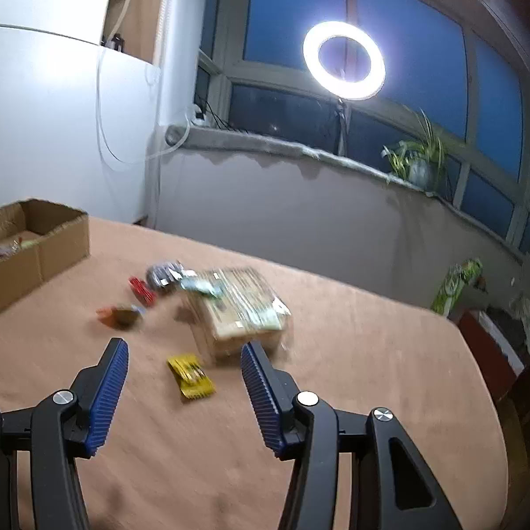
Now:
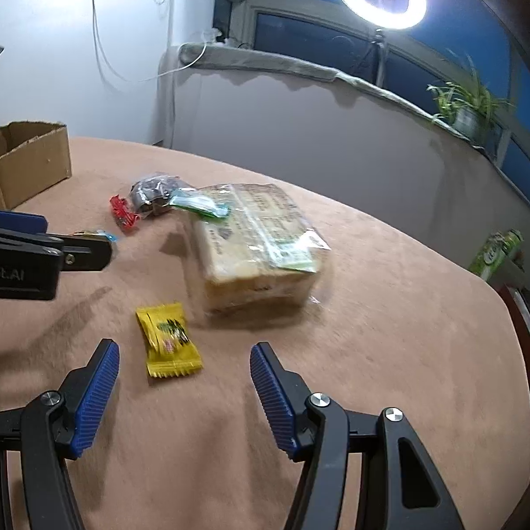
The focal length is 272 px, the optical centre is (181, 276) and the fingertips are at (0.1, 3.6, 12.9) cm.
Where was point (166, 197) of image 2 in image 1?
[176, 281]
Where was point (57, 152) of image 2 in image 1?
[81, 235]
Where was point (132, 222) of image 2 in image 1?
[151, 298]
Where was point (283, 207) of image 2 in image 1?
[258, 285]
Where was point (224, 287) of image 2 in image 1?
[224, 342]
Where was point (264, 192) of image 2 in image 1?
[245, 274]
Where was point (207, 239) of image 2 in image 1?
[210, 312]
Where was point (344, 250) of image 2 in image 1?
[305, 310]
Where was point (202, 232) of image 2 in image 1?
[206, 307]
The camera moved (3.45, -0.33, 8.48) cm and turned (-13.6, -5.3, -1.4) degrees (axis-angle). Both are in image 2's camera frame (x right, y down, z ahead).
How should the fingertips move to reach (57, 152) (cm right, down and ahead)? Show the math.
Match in image 1: (81, 235)
Lens distortion: too large to triangulate
Depth by eye ≈ 25.6 cm
Right of the camera ≈ -13.8 cm
Down from the camera ≈ -13.8 cm
From the fingertips = (right, down, depth) - fingertips = (-13.8, -13.8, 25.6) - (0.1, 3.6, 12.9) = (-13.9, -17.4, 12.7) cm
Between the fingers? no
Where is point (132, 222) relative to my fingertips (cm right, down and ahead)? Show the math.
Match in image 1: (151, 298)
Lens distortion: small
Corrected for the turn = (151, 298) rotated by (13.6, 5.3, 1.4) degrees = (177, 233)
Parallax in x = 177 - 132 = 45 px
Pixels from centre = 177 - 181 = -4 px
Depth = (focal length · move right - pixels from centre · move ahead) / parallax = (272 · 3.45 - (-4) · 8.48) / 45 = (938.4 - (-33.92)) / 45 = 972.32 / 45 = 21.6 cm
Right of the camera ≈ -4.0 cm
Down from the camera ≈ -4.4 cm
From the fingertips = (right, down, depth) - fingertips = (-4.0, -4.4, 21.6) - (0.1, 3.6, 12.9) = (-4.1, -8.0, 8.7) cm
Between the fingers? no
